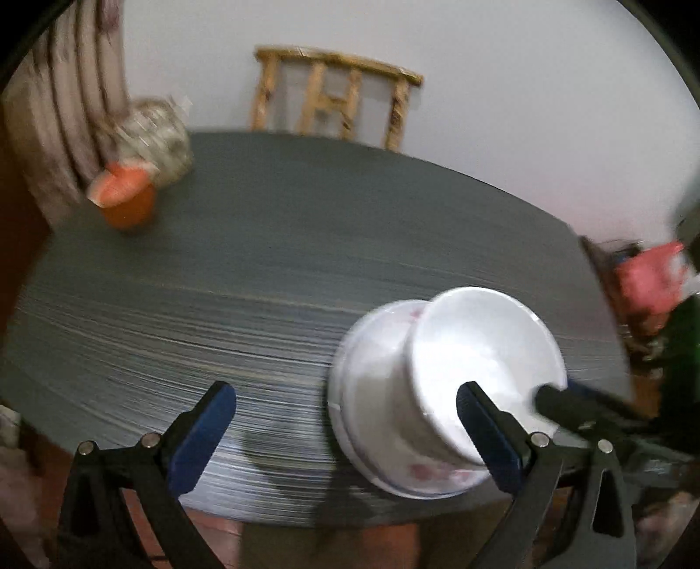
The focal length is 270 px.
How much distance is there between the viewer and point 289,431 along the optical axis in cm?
24.9

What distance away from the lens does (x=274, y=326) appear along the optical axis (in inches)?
11.88

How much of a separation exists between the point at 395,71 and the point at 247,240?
519 millimetres

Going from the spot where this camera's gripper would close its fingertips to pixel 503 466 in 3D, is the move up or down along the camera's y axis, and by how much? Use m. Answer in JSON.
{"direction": "down", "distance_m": 0.021}

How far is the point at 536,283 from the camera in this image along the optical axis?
17.20 inches

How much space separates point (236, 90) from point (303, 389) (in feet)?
2.492

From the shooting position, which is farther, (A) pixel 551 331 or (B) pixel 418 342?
(A) pixel 551 331

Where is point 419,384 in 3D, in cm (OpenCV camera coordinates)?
(4.2, 5.1, 15.0)

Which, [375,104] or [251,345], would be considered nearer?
[251,345]

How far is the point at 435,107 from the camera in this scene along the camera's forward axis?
54.4cm

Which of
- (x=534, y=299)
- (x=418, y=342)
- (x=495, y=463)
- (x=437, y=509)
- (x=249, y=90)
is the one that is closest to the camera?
(x=495, y=463)

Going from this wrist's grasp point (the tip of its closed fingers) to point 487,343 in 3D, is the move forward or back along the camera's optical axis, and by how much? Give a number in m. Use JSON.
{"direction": "forward", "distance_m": 0.054}

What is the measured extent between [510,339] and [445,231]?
300 mm

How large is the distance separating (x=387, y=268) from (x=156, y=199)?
40.7 centimetres

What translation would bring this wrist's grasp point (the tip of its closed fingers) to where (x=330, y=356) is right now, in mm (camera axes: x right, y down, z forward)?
(-21, 30, 167)

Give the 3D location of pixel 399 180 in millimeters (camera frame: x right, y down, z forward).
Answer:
(98, -231, 481)

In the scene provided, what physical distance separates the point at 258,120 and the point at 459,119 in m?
0.518

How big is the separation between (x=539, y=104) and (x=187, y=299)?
905 millimetres

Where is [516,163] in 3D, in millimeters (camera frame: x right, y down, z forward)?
(509, -413, 626)

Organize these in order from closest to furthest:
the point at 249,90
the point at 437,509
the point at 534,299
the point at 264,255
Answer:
the point at 437,509 < the point at 264,255 < the point at 534,299 < the point at 249,90

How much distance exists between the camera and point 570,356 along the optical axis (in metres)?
0.373

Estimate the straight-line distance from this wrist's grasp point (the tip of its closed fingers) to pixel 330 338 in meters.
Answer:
0.180

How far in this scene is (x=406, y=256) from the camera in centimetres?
39.2

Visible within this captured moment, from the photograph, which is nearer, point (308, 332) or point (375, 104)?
point (308, 332)

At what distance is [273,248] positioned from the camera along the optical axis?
0.351 metres

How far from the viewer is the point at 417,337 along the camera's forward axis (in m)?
0.158

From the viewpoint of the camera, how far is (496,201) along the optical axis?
1.759ft
